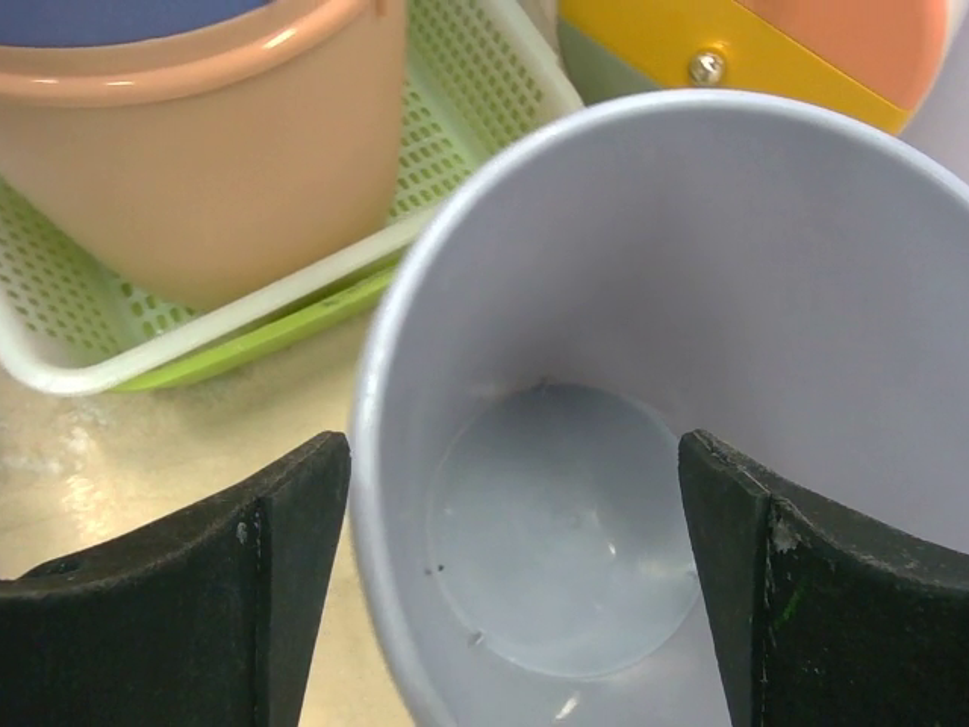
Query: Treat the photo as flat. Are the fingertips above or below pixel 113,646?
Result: above
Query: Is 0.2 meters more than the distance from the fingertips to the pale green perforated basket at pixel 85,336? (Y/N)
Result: N
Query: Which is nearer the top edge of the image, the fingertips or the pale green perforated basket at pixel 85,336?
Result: the pale green perforated basket at pixel 85,336
